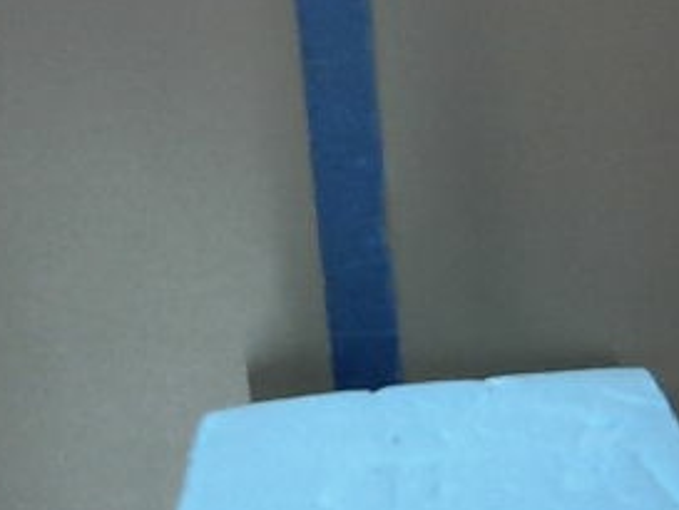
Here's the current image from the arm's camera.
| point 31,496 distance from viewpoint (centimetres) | 17.8 |
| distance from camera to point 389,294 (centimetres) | 16.2 |
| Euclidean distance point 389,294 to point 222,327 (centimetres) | 2.5 |
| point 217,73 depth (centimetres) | 15.9 |
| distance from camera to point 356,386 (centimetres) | 16.6 |
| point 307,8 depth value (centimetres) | 15.5 |
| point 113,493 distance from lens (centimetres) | 17.6 |
